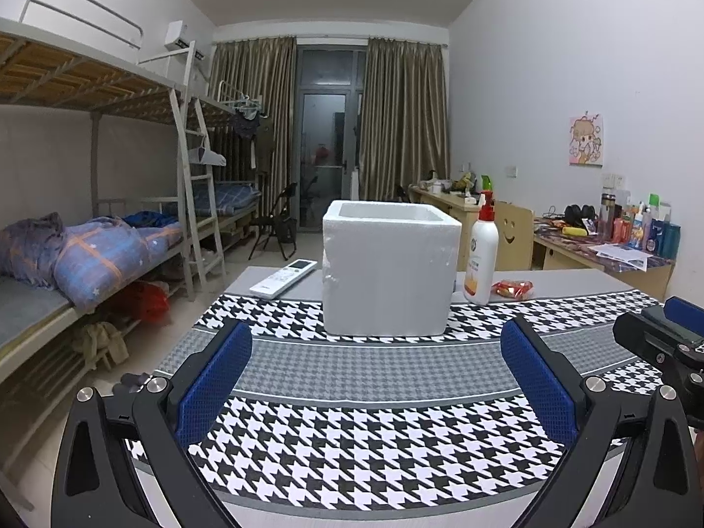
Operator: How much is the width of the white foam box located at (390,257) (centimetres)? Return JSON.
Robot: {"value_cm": 17.2}
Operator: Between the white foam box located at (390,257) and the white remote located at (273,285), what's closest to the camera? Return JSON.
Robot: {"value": "white foam box"}
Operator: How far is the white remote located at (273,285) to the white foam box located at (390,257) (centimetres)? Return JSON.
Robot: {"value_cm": 24.5}
